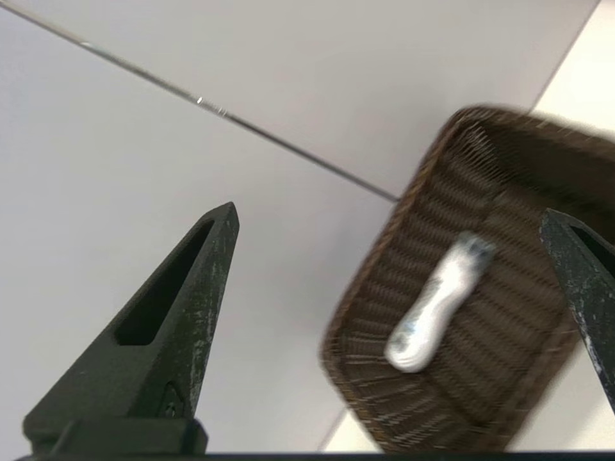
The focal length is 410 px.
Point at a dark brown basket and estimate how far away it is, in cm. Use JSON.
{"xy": [511, 165], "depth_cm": 41.1}
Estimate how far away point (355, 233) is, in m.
0.403
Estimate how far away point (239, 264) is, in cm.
35.0
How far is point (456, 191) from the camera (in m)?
0.421
